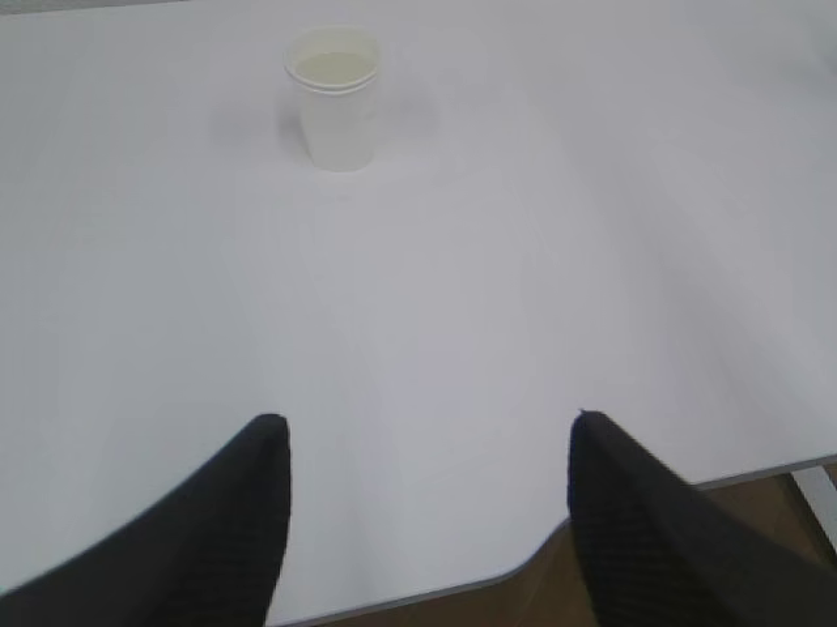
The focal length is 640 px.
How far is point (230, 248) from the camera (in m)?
0.457
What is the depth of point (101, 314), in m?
0.421
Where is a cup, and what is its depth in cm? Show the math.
Location: (332, 59)
Endpoints: (332, 26), (332, 170)
Size in pixels = 170 − 26 = 144 px
Real size ≈ 10.4 cm
Distance = focal length × real size ÷ size in pixels = 640 × 10.4 ÷ 144 = 46.2 cm
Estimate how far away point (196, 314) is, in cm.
42.3
